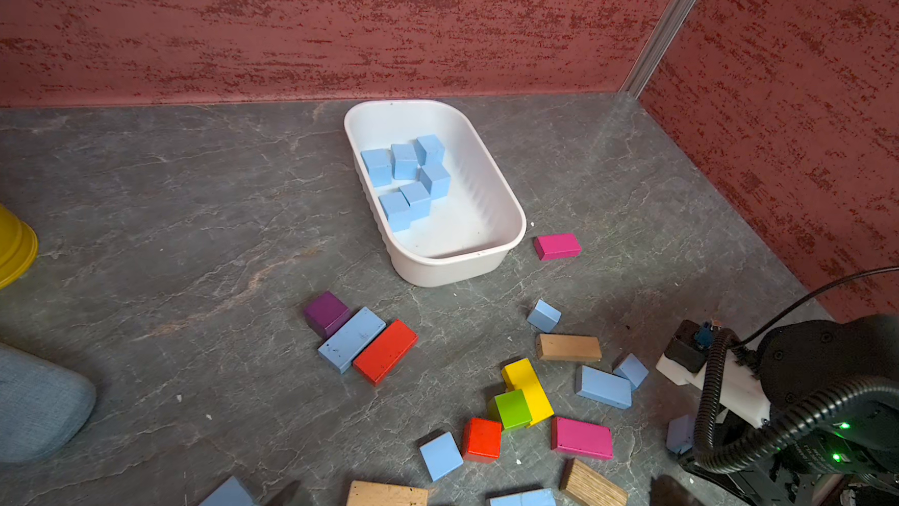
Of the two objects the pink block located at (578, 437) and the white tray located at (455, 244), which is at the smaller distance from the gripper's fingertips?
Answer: pink block
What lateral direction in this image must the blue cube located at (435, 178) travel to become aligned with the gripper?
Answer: right
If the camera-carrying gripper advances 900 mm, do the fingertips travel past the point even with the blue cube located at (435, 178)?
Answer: yes
